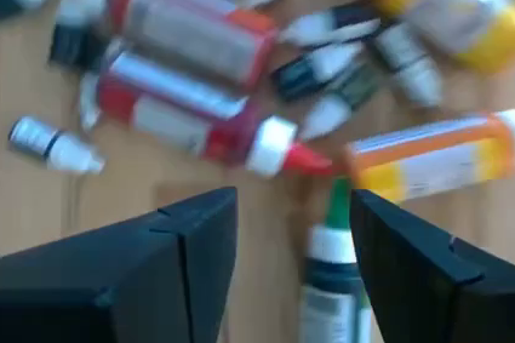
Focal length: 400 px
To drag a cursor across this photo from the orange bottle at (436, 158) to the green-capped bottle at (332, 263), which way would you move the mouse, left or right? left
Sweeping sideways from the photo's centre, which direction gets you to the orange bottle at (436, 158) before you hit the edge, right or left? right
